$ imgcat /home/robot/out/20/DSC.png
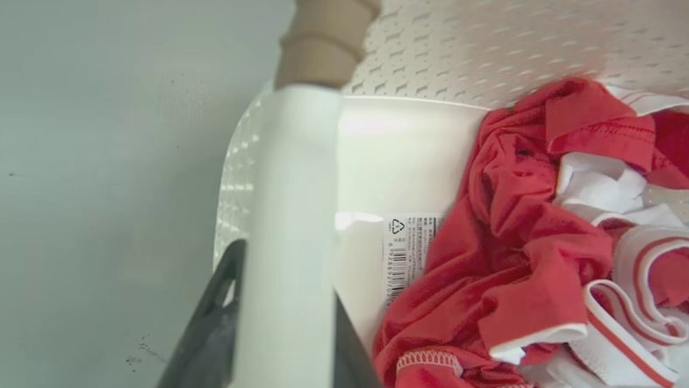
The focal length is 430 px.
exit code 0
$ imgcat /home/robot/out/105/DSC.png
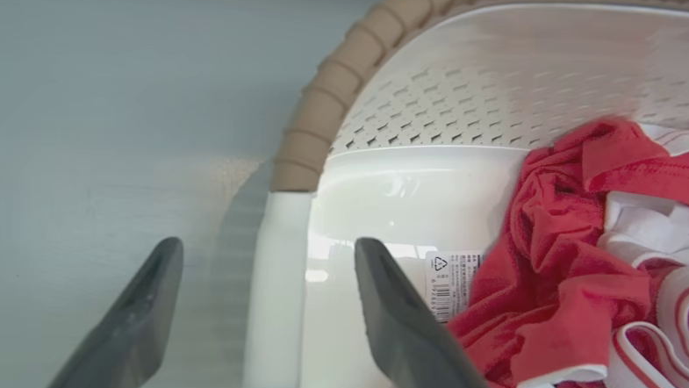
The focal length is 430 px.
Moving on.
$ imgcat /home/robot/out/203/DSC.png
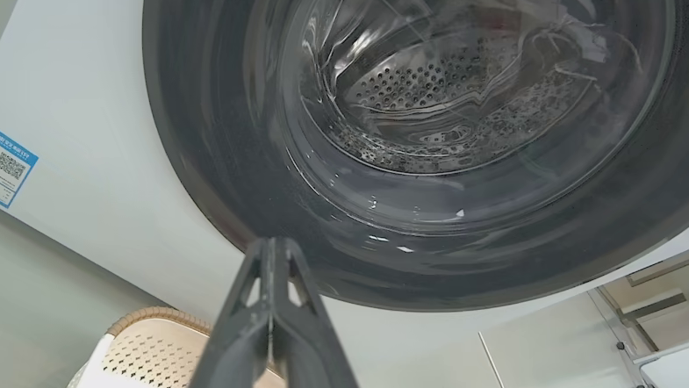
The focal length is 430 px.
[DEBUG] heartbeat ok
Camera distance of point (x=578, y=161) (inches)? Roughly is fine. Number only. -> 17
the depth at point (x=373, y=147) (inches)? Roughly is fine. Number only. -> 16
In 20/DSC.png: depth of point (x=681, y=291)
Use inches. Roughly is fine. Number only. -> 8
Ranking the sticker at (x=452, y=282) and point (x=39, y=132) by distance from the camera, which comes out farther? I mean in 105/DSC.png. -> sticker at (x=452, y=282)
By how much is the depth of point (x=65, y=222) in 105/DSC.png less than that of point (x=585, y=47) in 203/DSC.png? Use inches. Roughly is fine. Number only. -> 7
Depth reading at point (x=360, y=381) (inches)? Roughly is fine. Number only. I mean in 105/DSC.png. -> 10
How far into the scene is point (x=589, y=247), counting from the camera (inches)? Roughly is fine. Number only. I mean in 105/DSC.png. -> 9
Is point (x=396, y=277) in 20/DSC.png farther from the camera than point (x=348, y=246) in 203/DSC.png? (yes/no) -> no
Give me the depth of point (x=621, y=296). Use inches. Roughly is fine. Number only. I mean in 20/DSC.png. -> 8
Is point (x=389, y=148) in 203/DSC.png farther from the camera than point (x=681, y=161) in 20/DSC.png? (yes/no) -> yes
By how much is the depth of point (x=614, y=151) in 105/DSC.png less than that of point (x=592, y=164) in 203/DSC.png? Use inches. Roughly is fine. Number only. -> 8
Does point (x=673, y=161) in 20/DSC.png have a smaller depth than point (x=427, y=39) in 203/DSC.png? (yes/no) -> yes
